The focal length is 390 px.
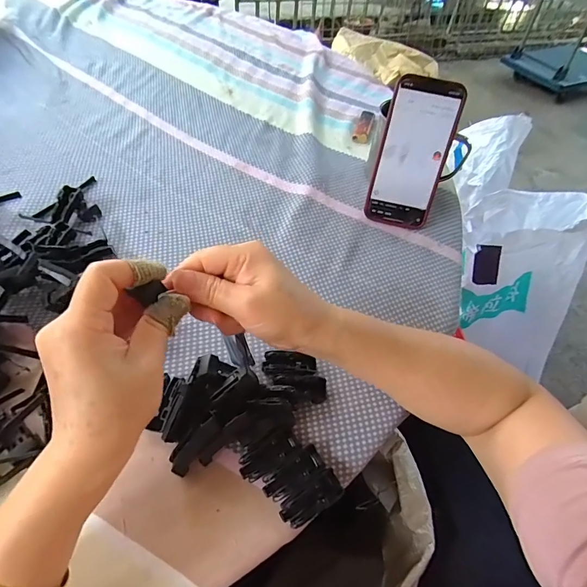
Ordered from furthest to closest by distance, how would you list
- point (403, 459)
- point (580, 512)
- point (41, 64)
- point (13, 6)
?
point (13, 6) > point (41, 64) > point (403, 459) > point (580, 512)

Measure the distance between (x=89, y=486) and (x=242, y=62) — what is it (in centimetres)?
74.5

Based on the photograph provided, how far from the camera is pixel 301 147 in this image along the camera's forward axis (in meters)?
0.562

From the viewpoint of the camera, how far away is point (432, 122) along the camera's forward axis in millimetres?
436

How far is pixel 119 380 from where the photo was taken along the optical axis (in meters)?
0.206

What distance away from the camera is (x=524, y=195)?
959 millimetres

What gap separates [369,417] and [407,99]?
1.099 feet

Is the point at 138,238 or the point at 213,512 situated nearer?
the point at 213,512

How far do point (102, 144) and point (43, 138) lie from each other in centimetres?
7.3

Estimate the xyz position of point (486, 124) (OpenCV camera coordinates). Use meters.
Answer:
(0.530, -0.463, 1.075)

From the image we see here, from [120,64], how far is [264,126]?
29.8 centimetres

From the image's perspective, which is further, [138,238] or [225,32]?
[225,32]

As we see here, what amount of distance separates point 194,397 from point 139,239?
210 millimetres

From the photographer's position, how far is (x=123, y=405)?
0.206 metres

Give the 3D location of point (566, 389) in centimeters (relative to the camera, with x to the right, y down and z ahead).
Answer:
(94.7, 33.5, 136.0)

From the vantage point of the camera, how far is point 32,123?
538 mm

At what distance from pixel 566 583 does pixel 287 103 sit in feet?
2.177

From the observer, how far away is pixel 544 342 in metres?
0.968

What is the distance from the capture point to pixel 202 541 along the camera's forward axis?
0.272 m

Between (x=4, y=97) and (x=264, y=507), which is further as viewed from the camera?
(x=4, y=97)

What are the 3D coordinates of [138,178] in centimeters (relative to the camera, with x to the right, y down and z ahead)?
(-19.6, -14.6, 49.5)

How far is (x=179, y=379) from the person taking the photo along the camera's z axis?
12.87 inches

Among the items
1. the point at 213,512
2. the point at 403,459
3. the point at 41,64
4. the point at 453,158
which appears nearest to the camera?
the point at 213,512
